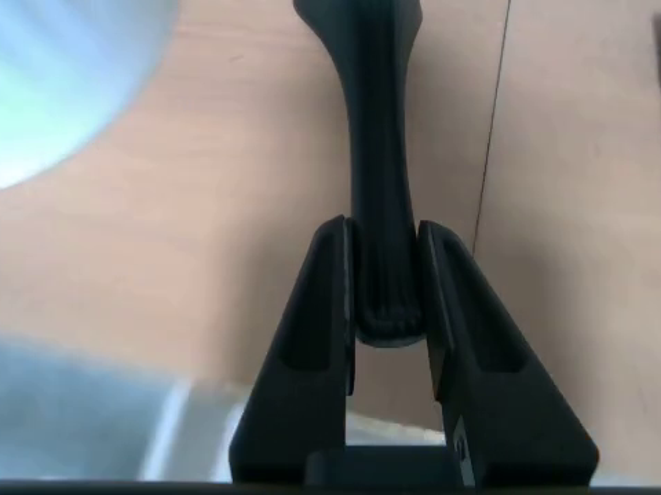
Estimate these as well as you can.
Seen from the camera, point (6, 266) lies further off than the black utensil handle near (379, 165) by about 6.1 centimeters.
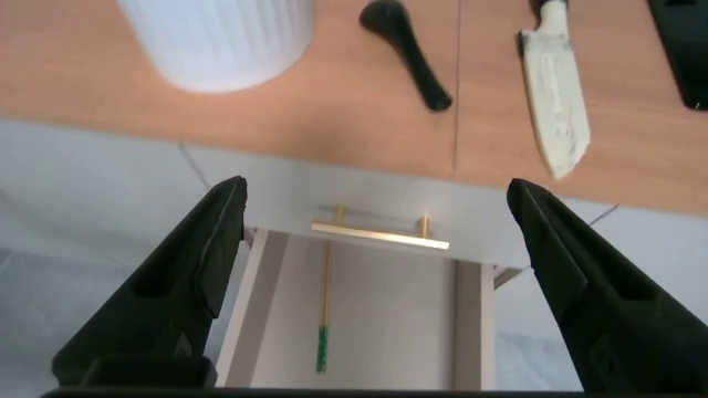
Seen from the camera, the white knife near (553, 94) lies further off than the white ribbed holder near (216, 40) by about 6.6 centimeters.
